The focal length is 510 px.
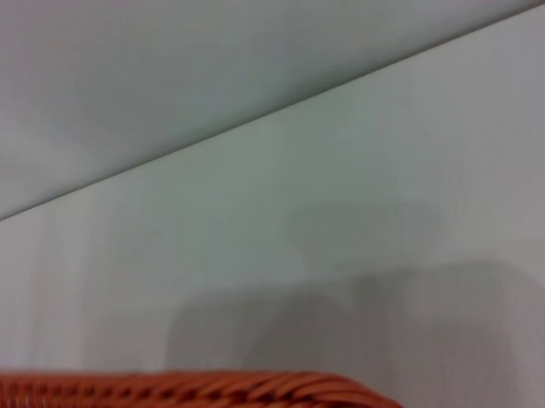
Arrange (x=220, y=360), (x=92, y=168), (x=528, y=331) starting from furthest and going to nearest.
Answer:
(x=92, y=168) → (x=220, y=360) → (x=528, y=331)

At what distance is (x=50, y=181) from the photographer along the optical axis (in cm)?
59.6

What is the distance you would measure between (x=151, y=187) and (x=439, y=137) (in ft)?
0.967

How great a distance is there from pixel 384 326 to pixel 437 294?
4.0 centimetres

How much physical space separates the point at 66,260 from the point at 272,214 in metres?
0.279

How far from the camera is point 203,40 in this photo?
380 millimetres

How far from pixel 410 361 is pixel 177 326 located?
0.207 metres

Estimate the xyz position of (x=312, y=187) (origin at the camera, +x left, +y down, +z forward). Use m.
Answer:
(-0.026, -0.014, 0.402)

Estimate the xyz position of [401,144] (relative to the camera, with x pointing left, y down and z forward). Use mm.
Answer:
(-87, -43, 365)

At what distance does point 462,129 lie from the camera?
0.342 m

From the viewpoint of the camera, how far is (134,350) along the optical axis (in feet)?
1.513

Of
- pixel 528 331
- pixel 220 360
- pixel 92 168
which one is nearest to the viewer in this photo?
pixel 528 331

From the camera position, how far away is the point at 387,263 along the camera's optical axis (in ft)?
1.138

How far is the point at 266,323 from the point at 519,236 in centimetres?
18.6

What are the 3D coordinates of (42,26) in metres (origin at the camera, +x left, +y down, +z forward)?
(0.169, -0.128, 0.372)

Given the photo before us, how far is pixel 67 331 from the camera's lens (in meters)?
0.527

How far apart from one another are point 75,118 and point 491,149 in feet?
1.171

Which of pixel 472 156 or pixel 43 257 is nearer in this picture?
pixel 472 156

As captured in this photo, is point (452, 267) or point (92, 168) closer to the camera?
point (452, 267)

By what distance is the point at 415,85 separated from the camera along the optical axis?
37.2cm

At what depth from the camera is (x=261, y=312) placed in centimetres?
39.4

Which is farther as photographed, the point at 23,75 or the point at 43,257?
the point at 43,257

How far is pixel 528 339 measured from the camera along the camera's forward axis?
28.7 cm
